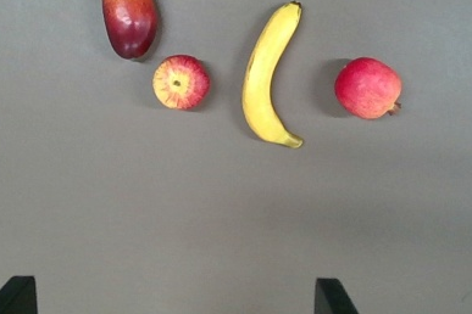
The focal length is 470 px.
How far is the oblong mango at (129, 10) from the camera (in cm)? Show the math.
Real span ≈ 6.8 cm
Edge pixels: (104, 17), (156, 4)
Apparent span = √((156 − 104)² + (17 − 4)²) = 54 px
Distance from the camera = focal length × real span ÷ apparent span = 470 × 6.8 ÷ 54 = 59.2 cm
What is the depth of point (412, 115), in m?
0.64
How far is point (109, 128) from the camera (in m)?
0.66
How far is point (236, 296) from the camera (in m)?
0.68
